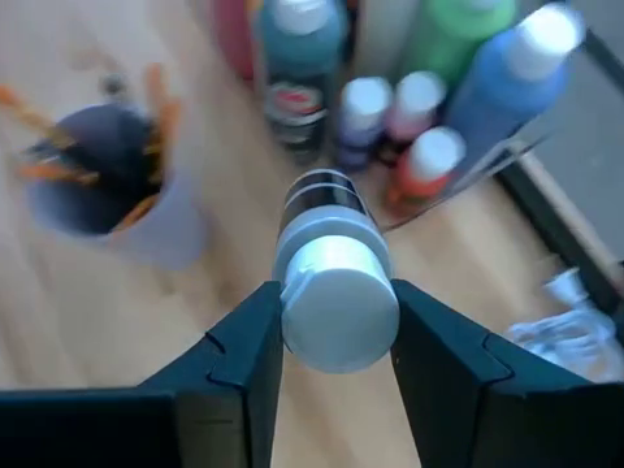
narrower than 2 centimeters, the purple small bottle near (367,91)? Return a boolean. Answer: False
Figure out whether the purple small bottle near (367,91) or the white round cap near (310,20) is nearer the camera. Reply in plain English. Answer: The white round cap sits closer.
